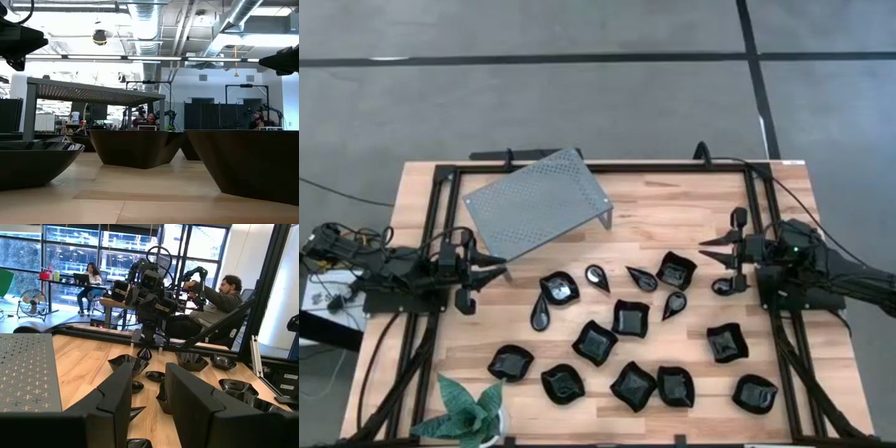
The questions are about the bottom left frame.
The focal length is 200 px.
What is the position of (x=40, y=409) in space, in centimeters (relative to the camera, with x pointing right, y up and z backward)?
(-9.4, -6.3, -16.5)

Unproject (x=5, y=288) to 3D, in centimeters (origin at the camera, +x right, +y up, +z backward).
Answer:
(-311.6, 103.4, -407.4)

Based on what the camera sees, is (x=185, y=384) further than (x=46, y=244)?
No

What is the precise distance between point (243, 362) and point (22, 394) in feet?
2.476

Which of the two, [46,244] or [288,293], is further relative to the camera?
[46,244]

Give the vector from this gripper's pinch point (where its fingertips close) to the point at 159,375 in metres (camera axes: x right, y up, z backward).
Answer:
(0.025, -0.086, -0.437)

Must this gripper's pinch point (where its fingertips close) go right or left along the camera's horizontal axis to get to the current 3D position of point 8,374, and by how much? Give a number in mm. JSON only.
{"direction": "left", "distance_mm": 153}

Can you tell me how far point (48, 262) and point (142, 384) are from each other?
4.640 metres

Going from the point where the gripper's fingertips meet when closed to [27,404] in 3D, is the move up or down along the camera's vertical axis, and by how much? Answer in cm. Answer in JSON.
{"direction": "down", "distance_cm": 4.0}

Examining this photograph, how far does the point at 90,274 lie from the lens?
13.708ft

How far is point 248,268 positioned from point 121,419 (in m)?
4.138

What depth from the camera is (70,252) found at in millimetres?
4168

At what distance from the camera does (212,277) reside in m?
3.908

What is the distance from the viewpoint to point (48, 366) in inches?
9.33

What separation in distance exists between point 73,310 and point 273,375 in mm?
4362

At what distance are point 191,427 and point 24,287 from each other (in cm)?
518.0

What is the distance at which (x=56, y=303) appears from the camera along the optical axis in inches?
174.81

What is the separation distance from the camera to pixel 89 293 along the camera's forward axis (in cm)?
430.3

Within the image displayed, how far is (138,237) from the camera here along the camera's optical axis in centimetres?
410.7

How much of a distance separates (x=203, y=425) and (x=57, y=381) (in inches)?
7.46

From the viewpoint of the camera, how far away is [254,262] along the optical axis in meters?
3.589

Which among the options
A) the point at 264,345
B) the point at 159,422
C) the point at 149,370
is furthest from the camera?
the point at 264,345

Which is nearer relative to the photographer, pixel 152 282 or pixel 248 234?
pixel 152 282

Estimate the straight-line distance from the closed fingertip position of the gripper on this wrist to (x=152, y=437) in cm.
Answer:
27.3

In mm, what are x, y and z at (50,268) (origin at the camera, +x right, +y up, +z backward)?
(-2134, 1468, -4151)

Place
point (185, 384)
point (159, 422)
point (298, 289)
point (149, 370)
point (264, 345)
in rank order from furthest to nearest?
1. point (264, 345)
2. point (298, 289)
3. point (149, 370)
4. point (159, 422)
5. point (185, 384)

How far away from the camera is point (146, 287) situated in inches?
23.62
